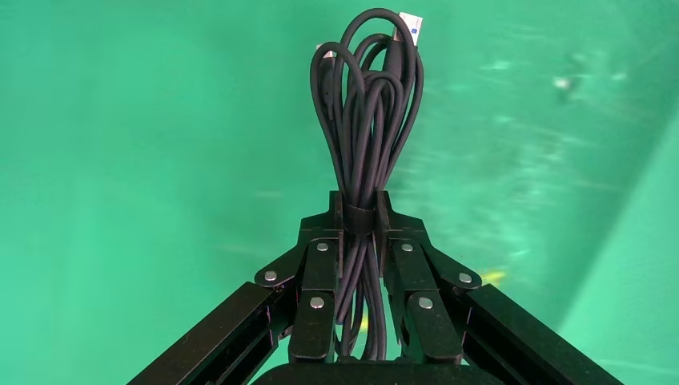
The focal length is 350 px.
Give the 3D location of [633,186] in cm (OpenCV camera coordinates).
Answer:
(15.8, -0.6, 18.5)

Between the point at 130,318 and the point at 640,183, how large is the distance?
0.347 meters

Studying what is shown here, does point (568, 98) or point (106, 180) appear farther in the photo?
point (106, 180)

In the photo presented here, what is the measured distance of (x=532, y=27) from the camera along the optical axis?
0.591 ft

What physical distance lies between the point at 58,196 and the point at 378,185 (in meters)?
0.247

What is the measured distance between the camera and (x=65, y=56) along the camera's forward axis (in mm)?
233

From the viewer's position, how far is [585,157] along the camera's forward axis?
0.614 feet

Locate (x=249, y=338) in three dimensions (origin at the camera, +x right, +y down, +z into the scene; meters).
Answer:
(-0.024, 0.038, 0.093)

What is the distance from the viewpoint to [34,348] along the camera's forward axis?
290 mm

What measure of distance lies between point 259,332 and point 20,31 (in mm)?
281

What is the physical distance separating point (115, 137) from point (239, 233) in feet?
0.358

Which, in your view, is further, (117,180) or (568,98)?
(117,180)

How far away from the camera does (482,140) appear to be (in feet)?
0.641

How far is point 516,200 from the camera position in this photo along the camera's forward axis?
0.198 metres

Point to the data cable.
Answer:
(367,119)

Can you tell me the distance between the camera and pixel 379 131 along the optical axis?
0.148 meters

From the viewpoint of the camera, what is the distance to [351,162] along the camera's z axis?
15.3 centimetres
